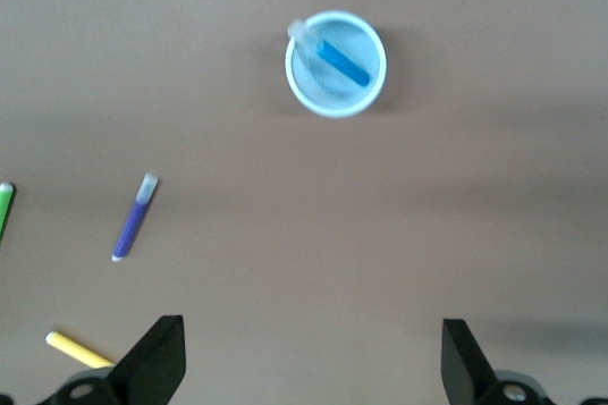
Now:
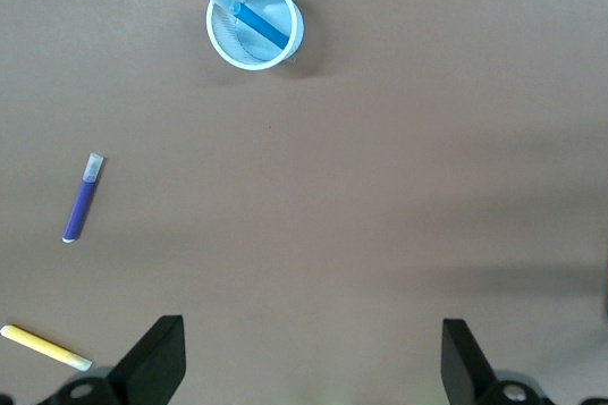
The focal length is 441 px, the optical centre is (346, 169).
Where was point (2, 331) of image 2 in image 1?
[48, 338]
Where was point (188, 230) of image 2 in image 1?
[241, 259]
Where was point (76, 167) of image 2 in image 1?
[130, 187]
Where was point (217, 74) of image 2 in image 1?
[285, 103]
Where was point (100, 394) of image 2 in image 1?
on the gripper
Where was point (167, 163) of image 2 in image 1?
[224, 190]
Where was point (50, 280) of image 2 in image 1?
[97, 294]
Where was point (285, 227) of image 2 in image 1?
[341, 264]
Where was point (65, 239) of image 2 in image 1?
[114, 257]
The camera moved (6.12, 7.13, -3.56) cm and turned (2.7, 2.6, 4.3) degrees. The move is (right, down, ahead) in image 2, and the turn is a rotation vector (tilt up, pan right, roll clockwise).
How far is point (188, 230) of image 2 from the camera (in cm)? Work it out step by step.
In image 1: (241, 259)
Lens distortion: small
Without the rotation = (241, 259) rotated by (-2.7, -2.6, -4.3) degrees = (226, 291)
Shift in y = 291 - 230 = 61 px
Pixels from centre = 291 - 169 = 122 px
Depth = (focal length · move down - pixels from centre · move ahead) / shift = (441 · 7.13 - 122 · (-3.56)) / 61 = (3144.33 - (-434.32)) / 61 = 3578.65 / 61 = 58.7 cm
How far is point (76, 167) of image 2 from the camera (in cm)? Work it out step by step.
In image 1: (130, 187)
Lens distortion: small
Without the rotation = (130, 187) rotated by (-2.7, -2.6, -4.3) degrees = (107, 226)
Shift in y = 226 - 167 = 59 px
Pixels from centre = 226 - 169 = 57 px
Depth = (focal length · move down - pixels from centre · move ahead) / shift = (441 · 7.13 - 57 · (-3.56)) / 59 = (3144.33 - (-202.92)) / 59 = 3347.25 / 59 = 56.7 cm
